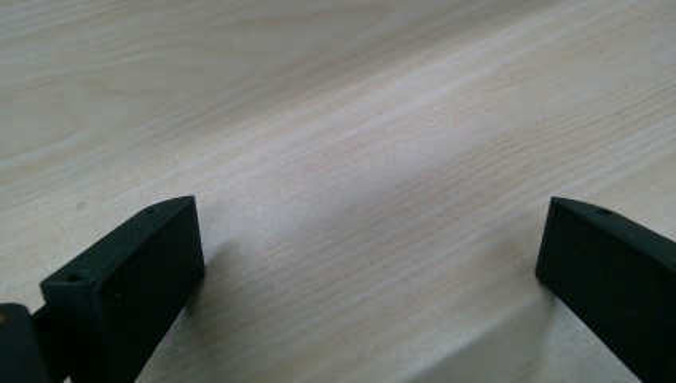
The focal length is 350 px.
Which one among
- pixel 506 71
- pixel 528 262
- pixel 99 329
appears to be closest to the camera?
pixel 99 329

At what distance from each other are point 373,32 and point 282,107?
2.73 inches

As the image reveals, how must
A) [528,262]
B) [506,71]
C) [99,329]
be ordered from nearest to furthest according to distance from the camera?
[99,329]
[528,262]
[506,71]

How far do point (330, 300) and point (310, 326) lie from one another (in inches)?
0.47

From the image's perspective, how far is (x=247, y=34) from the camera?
0.191 meters

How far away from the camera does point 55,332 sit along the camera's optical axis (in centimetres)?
6.1

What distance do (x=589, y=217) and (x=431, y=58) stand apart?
126 millimetres

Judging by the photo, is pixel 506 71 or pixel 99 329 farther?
pixel 506 71

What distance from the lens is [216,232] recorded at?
13.2 centimetres

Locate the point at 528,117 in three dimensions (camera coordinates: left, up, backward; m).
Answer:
(-0.091, 0.036, -0.166)

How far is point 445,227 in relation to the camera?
0.468ft

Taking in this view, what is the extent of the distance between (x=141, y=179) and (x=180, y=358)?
83 millimetres

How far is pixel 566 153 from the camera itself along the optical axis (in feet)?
0.515

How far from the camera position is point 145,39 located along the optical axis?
0.192 metres

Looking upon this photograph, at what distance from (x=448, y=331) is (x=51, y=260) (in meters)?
0.148

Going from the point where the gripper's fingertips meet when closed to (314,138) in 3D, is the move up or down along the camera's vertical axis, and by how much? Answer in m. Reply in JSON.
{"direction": "up", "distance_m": 0.032}

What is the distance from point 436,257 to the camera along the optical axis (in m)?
0.137

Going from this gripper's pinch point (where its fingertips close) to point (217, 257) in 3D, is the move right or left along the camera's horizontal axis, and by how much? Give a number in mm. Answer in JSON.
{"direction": "left", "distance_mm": 53}

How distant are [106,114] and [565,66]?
0.236m

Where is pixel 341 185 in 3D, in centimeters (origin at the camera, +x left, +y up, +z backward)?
(-0.2, 0.3, -15.1)

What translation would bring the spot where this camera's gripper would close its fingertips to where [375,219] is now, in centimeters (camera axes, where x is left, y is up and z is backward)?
(-0.6, -0.4, -3.1)

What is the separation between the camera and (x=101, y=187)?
5.80 inches

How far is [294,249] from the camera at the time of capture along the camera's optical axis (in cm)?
13.9

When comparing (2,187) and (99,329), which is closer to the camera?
(99,329)

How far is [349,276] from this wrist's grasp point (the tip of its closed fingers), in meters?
0.034

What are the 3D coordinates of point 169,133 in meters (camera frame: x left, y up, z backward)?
(0.080, 0.028, -0.164)

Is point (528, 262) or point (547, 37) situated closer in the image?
point (528, 262)
